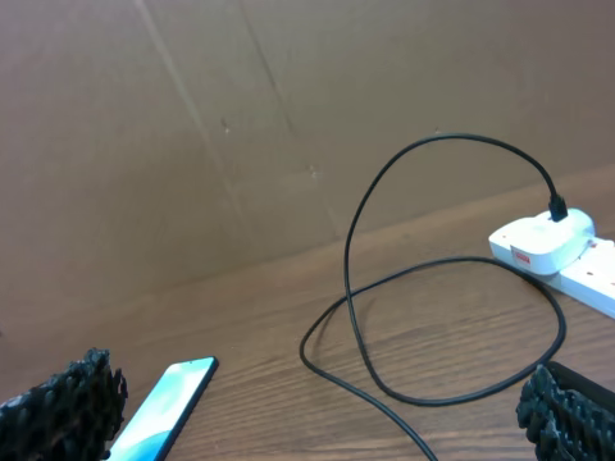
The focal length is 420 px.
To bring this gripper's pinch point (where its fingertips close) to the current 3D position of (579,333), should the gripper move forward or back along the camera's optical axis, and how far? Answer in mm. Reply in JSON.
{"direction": "forward", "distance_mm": 223}

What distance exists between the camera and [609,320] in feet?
1.036

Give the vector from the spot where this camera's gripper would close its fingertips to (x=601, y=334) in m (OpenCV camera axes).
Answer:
(0.224, 0.047, 0.214)

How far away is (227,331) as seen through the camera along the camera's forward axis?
22.15 inches

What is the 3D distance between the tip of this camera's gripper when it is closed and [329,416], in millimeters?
290

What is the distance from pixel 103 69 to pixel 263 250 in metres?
0.371

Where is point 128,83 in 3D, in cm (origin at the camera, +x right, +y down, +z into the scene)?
(-27.0, -22.3, 64.3)

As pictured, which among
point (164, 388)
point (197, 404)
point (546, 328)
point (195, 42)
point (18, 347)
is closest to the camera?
point (546, 328)

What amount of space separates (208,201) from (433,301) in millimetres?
419

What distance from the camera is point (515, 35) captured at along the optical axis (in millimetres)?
499

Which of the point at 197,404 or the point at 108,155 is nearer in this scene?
the point at 197,404

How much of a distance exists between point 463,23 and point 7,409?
0.579 meters

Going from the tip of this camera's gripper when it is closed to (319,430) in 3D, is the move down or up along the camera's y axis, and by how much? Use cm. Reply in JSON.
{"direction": "down", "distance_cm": 13.3}

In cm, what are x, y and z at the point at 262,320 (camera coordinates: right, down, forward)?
(-5.8, 11.8, 54.9)

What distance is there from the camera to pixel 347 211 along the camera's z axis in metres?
0.653

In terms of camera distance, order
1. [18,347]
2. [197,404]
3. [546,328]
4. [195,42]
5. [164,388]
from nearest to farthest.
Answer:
[546,328], [197,404], [164,388], [195,42], [18,347]

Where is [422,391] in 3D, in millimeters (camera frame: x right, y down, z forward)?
(95, 132, 337)

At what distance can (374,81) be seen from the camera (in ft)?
1.844

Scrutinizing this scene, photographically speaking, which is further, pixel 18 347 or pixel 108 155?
pixel 18 347

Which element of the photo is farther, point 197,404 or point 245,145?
point 245,145

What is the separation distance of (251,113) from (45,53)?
1.089 ft

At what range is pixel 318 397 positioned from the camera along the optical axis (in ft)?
1.254

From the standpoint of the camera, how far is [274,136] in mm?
628

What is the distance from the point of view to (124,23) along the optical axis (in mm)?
604

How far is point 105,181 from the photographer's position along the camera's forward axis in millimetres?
729

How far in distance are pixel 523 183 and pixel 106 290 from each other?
771mm

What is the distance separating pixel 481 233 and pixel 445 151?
0.138 meters
